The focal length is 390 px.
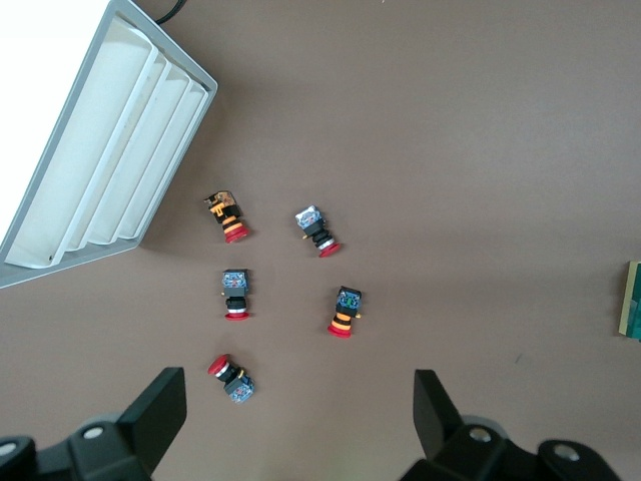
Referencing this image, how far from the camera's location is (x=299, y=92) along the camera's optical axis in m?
0.59

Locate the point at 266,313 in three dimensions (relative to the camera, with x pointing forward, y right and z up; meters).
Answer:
(0.639, -0.093, -0.112)

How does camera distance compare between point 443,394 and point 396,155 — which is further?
point 396,155

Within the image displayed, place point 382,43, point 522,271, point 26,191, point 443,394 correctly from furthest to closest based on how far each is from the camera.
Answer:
point 522,271 > point 382,43 > point 26,191 > point 443,394

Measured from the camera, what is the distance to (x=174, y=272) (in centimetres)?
63.1

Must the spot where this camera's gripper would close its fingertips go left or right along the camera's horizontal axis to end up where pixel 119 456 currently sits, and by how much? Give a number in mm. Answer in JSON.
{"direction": "left", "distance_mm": 40}

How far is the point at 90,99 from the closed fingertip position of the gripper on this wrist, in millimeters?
331

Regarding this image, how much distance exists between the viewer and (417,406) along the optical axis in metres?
0.14

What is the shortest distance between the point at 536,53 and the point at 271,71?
0.40m

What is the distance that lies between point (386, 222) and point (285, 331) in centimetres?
24.1

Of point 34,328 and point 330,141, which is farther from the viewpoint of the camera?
point 34,328

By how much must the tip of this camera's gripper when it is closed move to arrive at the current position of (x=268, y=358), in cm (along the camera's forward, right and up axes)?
(48.6, -8.1, -12.8)

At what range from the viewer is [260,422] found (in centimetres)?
66.7

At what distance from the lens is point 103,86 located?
1.153 ft

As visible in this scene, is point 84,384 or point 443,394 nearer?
point 443,394

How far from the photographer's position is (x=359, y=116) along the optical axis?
1.945ft

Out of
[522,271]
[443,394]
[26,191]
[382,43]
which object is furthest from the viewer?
[522,271]

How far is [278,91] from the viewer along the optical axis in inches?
23.20

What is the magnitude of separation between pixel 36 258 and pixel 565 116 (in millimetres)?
721

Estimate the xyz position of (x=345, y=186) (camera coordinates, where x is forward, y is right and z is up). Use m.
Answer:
(0.608, 0.033, 0.091)

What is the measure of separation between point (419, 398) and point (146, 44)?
15.72 inches

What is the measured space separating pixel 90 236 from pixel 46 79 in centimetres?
22.3

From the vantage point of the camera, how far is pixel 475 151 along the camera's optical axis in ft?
1.96

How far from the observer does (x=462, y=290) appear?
62.9 centimetres

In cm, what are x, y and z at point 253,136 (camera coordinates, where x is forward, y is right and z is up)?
(59.9, -10.8, 16.7)

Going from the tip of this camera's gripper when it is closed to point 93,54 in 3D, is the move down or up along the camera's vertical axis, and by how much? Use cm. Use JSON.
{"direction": "up", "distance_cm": 21.7}

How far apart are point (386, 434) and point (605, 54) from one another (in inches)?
27.30
